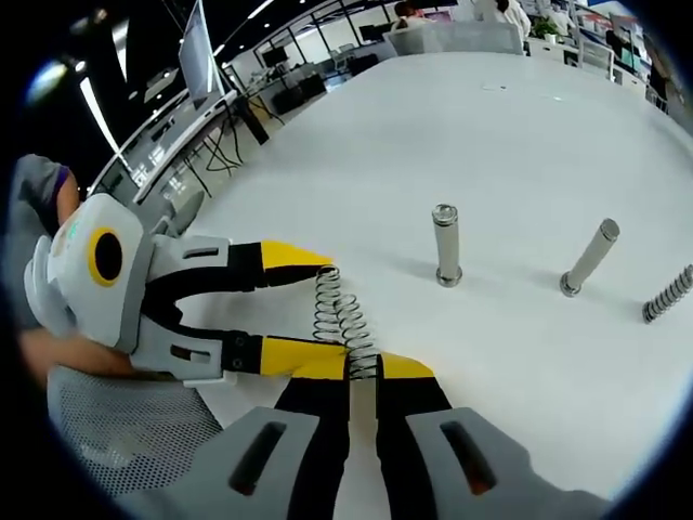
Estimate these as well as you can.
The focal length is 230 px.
**Question:** Compute the depth of point column 259, row 386 in camera coordinates. Measure in inches.
**Answer:** About 5.4 inches

**Question:** between point column 422, row 104 and point column 428, row 267 which is further from camera
**Answer:** Point column 422, row 104

**Question:** Please tell me the depth of point column 455, row 348 as seen from the camera. Measure in inches.
**Answer:** About 4.4 inches

**Question:** Guess how far point column 497, row 313 is from the lens. Measure in inches.
**Answer:** About 4.4 inches

**Question:** Depth to point column 513, row 389, please. Measure in inches.
**Answer:** About 3.3 inches

**Question:** For this image, is point column 540, row 347 less than 2 inches away from the camera?
**Answer:** No

